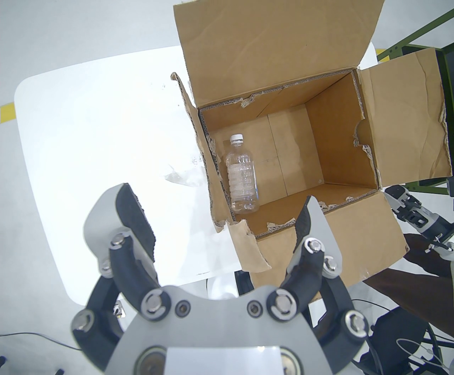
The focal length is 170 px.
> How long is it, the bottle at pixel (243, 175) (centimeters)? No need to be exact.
18 centimeters
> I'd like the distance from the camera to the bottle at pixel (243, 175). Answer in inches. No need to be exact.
15 inches
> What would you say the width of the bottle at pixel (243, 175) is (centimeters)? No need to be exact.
6 centimeters
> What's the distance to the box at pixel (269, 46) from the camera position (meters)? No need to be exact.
0.21 meters
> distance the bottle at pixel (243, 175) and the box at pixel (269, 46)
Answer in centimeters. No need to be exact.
23 centimeters
